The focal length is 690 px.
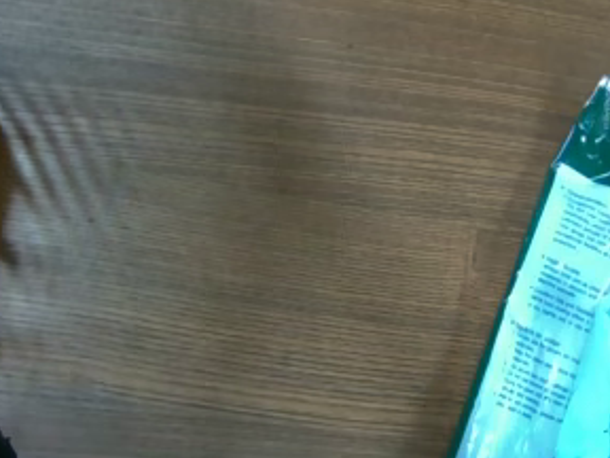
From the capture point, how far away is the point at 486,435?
0.957 ft

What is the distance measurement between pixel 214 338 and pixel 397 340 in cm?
8.2

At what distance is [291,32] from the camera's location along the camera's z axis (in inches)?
12.85

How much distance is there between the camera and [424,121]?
1.061ft

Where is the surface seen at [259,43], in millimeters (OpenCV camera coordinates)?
(-20, -86, 326)

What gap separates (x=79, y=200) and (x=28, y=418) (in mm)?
96

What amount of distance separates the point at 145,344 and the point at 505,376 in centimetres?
15.9

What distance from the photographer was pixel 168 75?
0.325 m

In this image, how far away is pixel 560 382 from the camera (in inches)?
11.52

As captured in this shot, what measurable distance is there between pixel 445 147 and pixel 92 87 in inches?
6.42

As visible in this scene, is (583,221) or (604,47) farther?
(604,47)

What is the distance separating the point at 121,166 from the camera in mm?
322

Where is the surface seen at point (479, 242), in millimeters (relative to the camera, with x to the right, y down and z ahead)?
(83, 7, 319)

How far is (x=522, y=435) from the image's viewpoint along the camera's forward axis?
29.1 cm

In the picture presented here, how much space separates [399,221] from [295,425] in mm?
103

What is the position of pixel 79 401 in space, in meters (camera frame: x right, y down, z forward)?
(-0.095, 0.074, 0.315)

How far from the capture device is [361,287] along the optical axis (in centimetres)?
31.8

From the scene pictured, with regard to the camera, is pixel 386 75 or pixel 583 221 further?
pixel 386 75

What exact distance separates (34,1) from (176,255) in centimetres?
13.1

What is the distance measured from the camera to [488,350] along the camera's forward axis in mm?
302

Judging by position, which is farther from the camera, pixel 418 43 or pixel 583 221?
pixel 418 43
